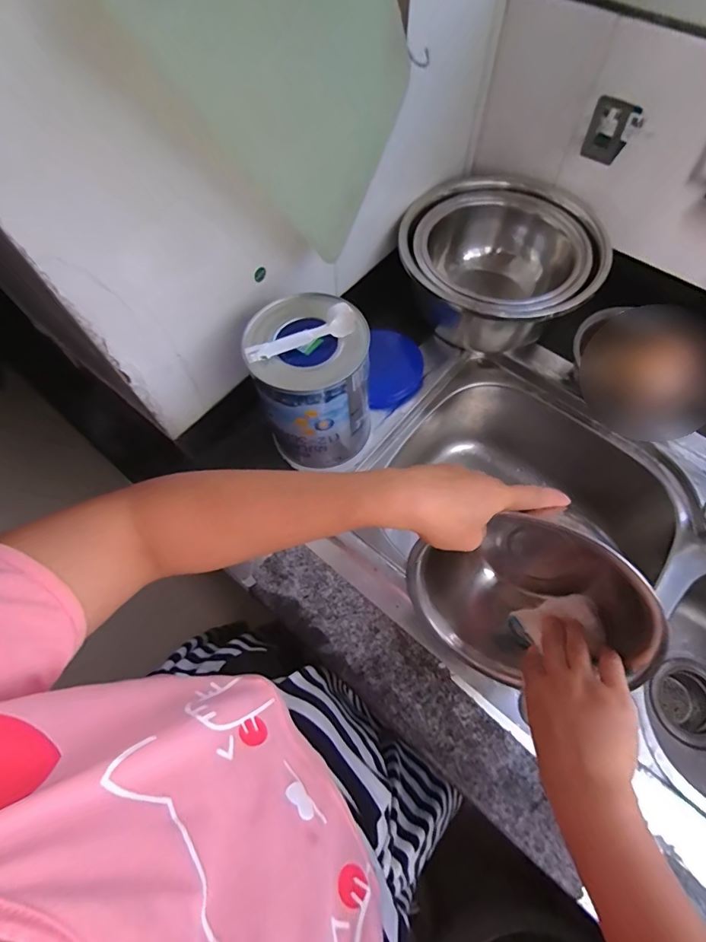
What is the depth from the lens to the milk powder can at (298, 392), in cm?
48.4
